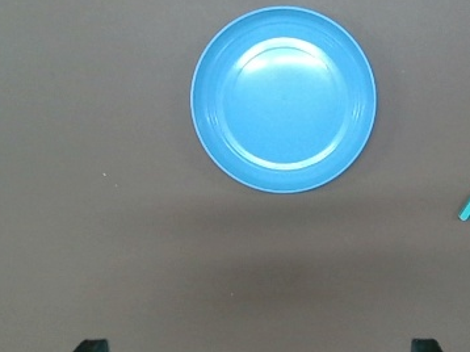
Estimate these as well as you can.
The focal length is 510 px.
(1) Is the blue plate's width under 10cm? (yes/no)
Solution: No.
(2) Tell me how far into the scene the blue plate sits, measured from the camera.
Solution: About 56.0cm.
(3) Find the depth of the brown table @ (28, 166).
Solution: About 58.0cm.
